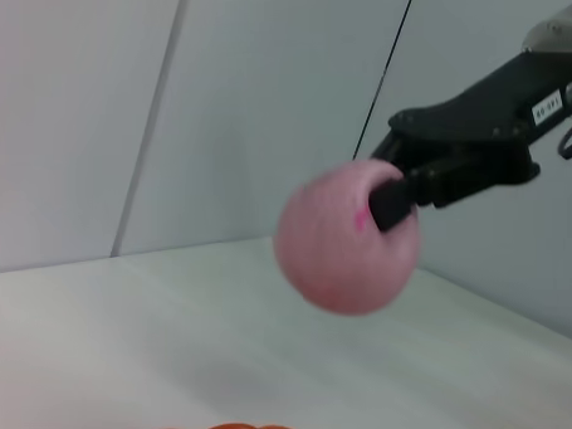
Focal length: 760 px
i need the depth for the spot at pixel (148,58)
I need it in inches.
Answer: It's about 23.6 in away.
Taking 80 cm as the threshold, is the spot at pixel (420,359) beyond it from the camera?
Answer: no
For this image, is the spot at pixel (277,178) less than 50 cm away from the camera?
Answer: no
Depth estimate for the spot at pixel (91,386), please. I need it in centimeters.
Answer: It's roughly 45.9 cm from the lens.
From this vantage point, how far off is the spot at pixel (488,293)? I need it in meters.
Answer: Looks like 0.902 m.
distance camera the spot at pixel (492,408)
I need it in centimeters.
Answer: Maybe 60.9 cm.
